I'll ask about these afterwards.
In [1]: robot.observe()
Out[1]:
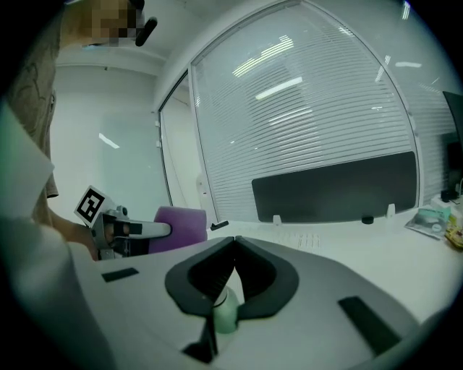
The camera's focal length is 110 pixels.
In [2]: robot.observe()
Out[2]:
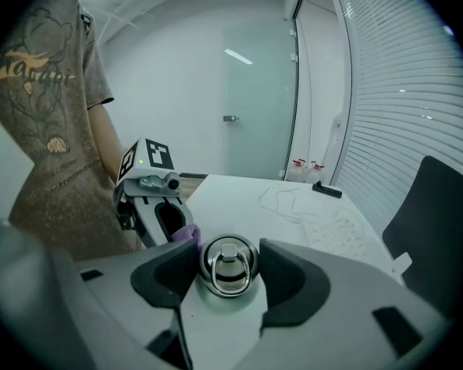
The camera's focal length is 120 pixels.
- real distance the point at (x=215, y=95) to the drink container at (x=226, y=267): 69.9 in.
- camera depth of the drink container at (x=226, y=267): 3.3 in.
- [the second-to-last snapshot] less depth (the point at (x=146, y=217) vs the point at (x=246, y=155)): The point at (x=246, y=155).
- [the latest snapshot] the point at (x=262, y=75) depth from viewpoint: 41.5 in.
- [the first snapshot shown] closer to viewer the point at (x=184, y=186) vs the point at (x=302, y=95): The point at (x=302, y=95).
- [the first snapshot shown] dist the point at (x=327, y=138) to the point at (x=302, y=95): 9.6 in.
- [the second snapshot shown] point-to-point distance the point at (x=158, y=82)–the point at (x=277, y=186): 87.7 in.
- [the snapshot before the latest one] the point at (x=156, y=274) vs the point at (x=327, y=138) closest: The point at (x=156, y=274).
